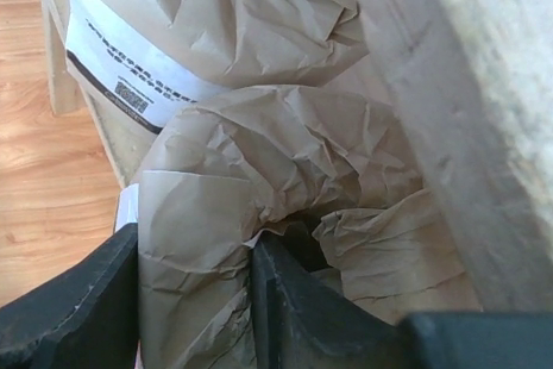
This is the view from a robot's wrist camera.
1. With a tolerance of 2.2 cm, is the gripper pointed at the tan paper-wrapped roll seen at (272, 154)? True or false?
False
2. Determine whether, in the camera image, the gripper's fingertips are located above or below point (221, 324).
Above
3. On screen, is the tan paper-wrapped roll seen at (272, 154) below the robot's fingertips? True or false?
False
